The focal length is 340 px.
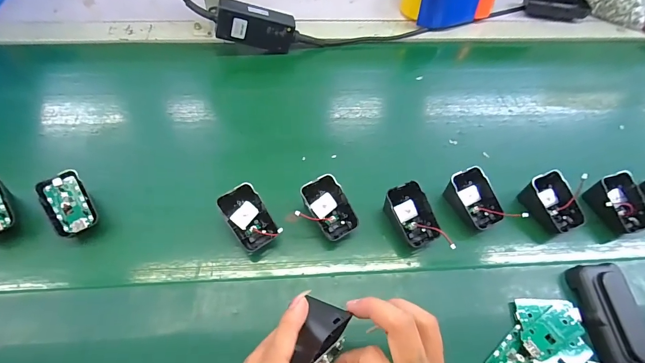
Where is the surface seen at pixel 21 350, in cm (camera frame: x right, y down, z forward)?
(-27.5, 15.5, 29.4)

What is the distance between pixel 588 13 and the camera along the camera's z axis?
648 millimetres

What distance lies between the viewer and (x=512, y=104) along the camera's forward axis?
529 mm

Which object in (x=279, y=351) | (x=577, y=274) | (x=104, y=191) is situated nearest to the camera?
(x=279, y=351)

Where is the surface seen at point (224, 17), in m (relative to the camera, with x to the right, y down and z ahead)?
(-0.144, -0.237, 0.500)

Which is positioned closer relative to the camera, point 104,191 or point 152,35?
point 104,191

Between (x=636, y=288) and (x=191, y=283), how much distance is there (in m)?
0.471

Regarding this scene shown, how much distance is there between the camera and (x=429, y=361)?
22.5 cm

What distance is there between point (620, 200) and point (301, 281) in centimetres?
39.3

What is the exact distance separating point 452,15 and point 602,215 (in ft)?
1.312

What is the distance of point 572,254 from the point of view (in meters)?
0.399

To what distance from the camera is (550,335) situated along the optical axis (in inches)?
12.97

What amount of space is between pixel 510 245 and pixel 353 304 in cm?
24.6

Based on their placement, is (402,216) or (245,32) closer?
(402,216)

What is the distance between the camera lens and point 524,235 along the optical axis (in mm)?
409

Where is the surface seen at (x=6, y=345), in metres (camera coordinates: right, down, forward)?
(-0.290, 0.151, 0.295)

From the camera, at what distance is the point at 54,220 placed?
1.146 feet

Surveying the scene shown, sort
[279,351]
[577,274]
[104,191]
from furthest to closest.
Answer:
[104,191] > [577,274] > [279,351]

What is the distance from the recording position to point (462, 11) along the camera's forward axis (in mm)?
611

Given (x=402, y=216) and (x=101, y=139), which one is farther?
(x=101, y=139)

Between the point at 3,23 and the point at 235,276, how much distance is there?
1.976ft

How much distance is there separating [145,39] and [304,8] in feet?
0.921

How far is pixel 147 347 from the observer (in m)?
0.301
